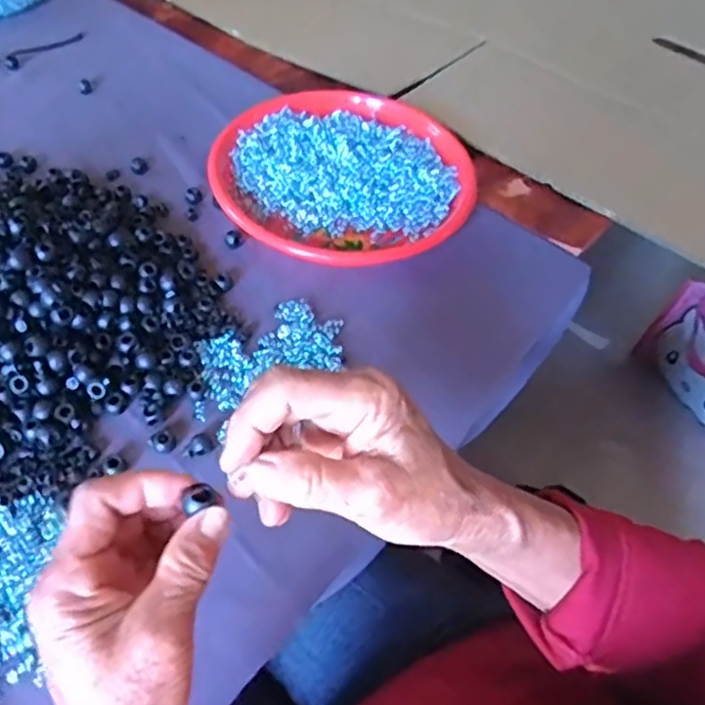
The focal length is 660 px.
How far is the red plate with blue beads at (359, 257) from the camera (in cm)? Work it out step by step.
Endpoints: (206, 177), (476, 177)
Real span ≈ 25.5 cm
Span in pixels = 476 - 206 = 270 px
Distance = focal length * real span / span in pixels = 660 * 25.5 / 270 = 62.3 cm
